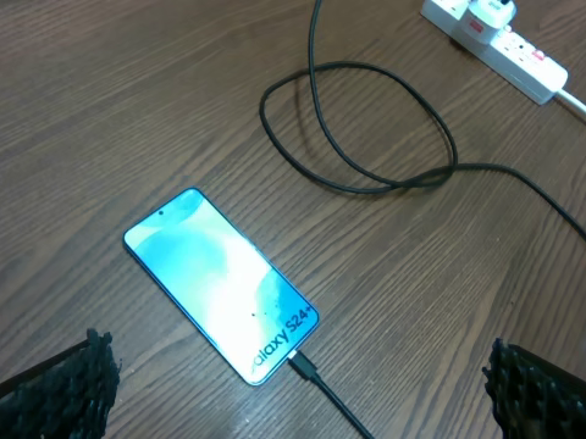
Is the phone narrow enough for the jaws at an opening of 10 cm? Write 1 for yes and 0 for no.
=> 1
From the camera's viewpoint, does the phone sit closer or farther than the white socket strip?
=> Closer
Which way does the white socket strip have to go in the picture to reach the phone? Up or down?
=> Down
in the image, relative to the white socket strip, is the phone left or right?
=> Left
